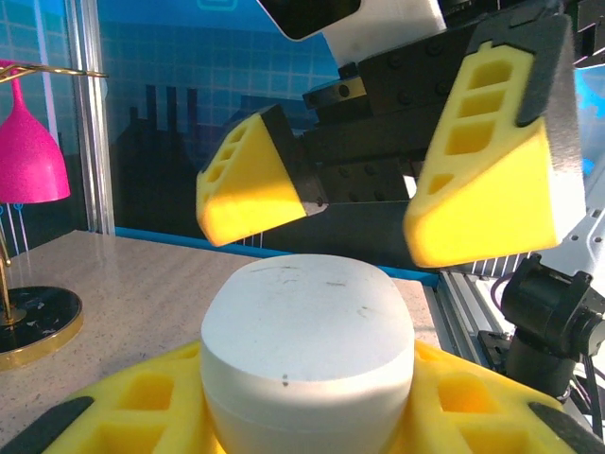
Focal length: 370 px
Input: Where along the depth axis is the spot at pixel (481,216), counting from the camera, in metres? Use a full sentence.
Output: The camera is separated from the spot at pixel (481,216) by 0.084 m.
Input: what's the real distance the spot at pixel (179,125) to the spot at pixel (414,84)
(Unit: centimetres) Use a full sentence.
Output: From the spot at pixel (179,125) to the spot at pixel (414,84) it is 66.9 cm.
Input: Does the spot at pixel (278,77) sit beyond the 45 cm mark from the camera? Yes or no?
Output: Yes.
